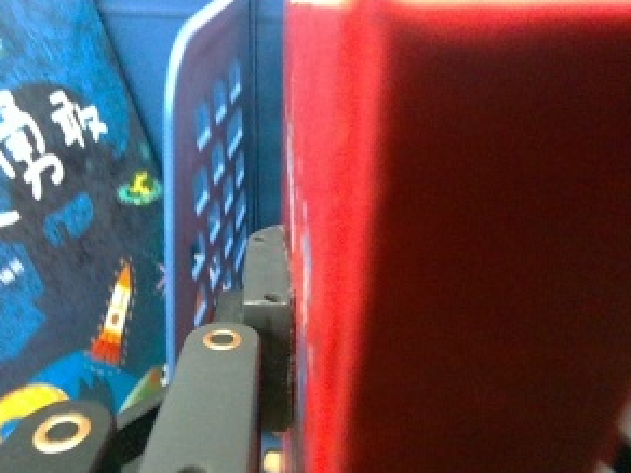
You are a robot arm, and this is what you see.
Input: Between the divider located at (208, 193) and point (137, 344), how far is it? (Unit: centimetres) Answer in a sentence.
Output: Point (137, 344) and the divider located at (208, 193) are 9.5 centimeters apart.
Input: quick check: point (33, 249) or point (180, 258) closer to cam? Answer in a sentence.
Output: Point (33, 249) and point (180, 258) differ in depth, and the closer of them is point (180, 258).
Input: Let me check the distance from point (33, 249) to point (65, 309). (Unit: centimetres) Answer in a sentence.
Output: Point (33, 249) and point (65, 309) sit about 2.7 centimeters from each other.
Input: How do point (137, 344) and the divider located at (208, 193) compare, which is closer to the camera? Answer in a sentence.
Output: Out of point (137, 344) and the divider located at (208, 193), closest to the camera is the divider located at (208, 193).
